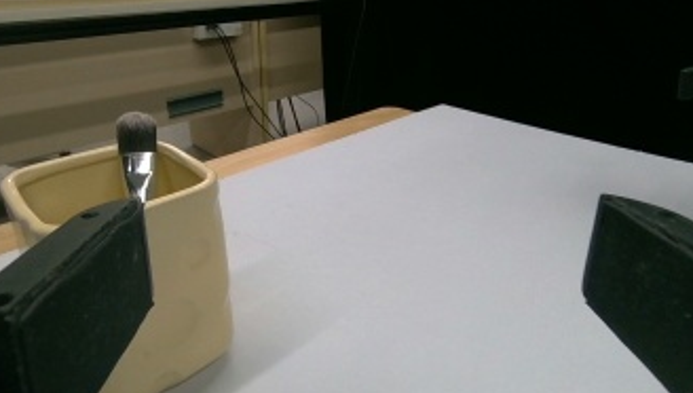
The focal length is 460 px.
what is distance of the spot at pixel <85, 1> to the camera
~117.6 cm
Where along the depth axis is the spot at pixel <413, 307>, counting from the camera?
~30.1 cm
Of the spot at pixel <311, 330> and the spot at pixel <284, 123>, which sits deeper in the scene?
The spot at pixel <284, 123>
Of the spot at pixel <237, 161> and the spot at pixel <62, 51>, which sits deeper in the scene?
The spot at pixel <62, 51>
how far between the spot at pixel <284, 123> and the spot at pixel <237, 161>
~143.7 cm
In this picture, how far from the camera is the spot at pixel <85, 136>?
~133.7 cm
